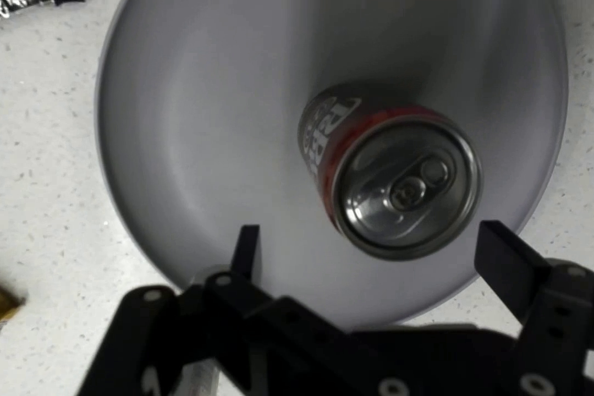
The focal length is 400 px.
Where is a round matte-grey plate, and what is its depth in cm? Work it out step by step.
Location: (217, 66)
Opposite edges: (102, 163), (554, 163)
Size in pixels = 554 − 102 = 452 px
True size ≈ 26.6 cm
Distance from the camera = focal length × true size ÷ size in pixels = 400 × 26.6 ÷ 452 = 23.5 cm
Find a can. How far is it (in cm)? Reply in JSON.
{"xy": [391, 158], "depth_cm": 13.6}
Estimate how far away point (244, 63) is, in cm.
22.0
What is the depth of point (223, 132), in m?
0.232
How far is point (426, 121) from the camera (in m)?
0.135
